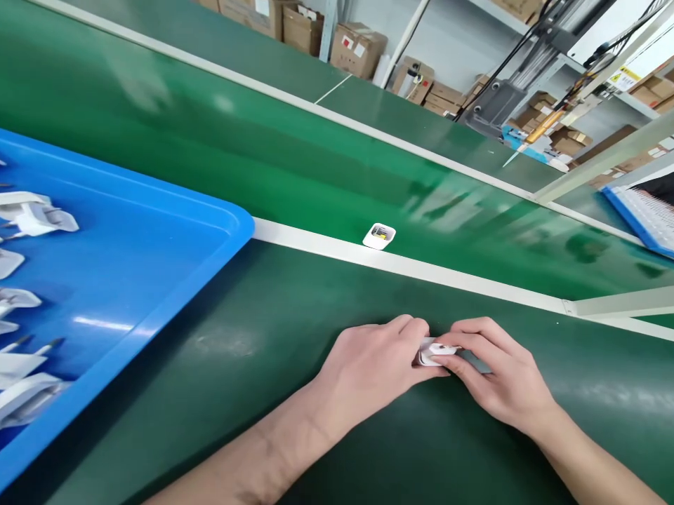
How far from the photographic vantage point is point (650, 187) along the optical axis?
845mm

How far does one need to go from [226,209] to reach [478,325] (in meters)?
0.320

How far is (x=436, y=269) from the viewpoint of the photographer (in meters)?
0.337

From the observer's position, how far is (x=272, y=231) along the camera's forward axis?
0.332 metres

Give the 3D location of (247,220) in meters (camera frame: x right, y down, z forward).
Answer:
(-0.096, -0.048, 0.288)

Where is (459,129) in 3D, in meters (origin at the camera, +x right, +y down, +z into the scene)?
(0.483, -0.653, 0.814)

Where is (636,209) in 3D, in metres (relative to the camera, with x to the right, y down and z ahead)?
(1.155, -0.227, 0.635)

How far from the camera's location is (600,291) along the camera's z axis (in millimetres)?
1167

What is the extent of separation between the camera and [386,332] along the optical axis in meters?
0.214

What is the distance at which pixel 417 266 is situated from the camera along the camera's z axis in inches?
13.22

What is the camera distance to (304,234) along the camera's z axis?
1.110 ft

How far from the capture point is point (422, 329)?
21.6 cm

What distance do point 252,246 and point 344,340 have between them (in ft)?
0.620

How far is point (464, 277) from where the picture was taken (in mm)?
337
